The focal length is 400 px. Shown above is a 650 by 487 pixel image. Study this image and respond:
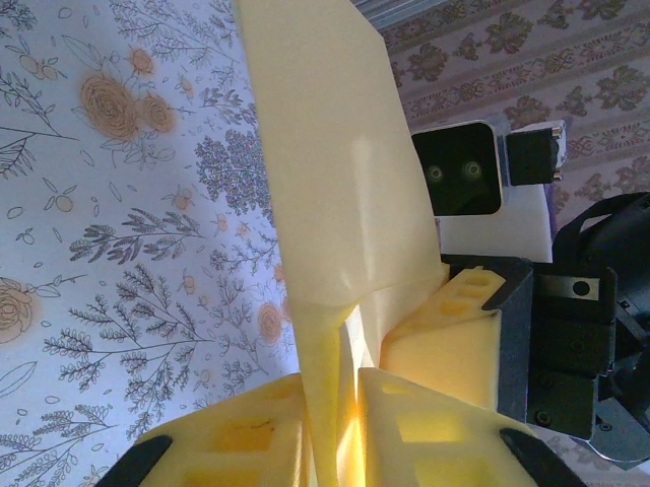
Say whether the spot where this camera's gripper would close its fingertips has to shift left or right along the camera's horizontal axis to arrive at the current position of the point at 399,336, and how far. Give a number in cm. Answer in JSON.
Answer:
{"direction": "right", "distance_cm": 1.9}

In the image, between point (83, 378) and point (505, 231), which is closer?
point (505, 231)

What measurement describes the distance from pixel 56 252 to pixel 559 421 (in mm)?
248

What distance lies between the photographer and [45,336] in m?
0.194

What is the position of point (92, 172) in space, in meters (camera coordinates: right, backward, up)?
(-0.141, -0.235, 0.043)

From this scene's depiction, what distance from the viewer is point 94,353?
0.708 ft

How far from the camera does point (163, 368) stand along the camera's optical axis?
25.5 cm

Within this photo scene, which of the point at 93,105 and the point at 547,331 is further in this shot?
the point at 93,105

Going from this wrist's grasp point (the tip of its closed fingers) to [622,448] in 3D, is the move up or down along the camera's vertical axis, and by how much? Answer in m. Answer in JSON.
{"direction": "down", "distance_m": 0.083}

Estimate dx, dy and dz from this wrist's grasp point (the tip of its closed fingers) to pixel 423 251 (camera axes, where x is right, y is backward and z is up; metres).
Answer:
(0.032, -0.049, 0.032)

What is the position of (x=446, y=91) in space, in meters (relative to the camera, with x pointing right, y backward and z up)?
(0.204, -0.683, 0.264)

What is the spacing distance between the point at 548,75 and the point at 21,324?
72.6 centimetres

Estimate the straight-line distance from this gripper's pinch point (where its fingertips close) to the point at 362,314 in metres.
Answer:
0.021

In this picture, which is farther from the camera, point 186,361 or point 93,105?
point 186,361

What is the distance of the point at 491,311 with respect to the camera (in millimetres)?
119

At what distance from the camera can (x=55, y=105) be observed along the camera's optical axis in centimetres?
22.2

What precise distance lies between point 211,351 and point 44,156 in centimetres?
16.8

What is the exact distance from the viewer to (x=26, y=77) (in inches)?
8.28

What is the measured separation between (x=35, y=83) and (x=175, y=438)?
0.771 feet

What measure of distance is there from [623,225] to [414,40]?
60.9 cm

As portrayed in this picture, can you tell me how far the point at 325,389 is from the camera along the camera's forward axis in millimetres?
86

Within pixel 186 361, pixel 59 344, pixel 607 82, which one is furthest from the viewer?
pixel 607 82

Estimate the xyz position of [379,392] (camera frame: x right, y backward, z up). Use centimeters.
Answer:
(1.0, -7.8, -2.9)

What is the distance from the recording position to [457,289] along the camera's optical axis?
13.9 centimetres

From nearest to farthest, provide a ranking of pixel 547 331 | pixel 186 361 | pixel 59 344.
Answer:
pixel 547 331
pixel 59 344
pixel 186 361

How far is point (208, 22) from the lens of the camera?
14.84 inches

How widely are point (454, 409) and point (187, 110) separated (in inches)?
12.71
